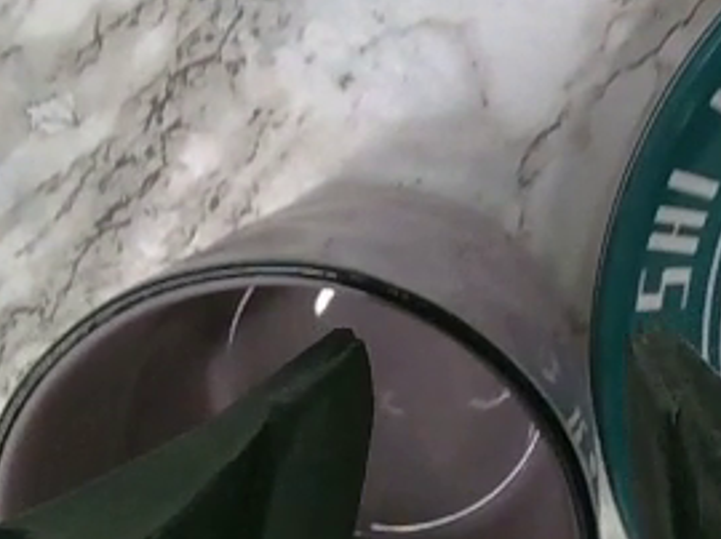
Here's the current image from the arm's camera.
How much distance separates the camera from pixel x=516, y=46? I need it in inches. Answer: Roughly 8.4 in.
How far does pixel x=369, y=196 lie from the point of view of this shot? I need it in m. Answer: Roughly 0.222 m.
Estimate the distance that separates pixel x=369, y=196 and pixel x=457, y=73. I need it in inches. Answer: Roughly 1.2 in.
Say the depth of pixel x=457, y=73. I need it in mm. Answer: Roughly 216 mm.
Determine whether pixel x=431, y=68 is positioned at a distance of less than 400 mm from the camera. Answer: Yes.
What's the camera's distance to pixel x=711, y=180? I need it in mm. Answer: Roughly 189 mm.
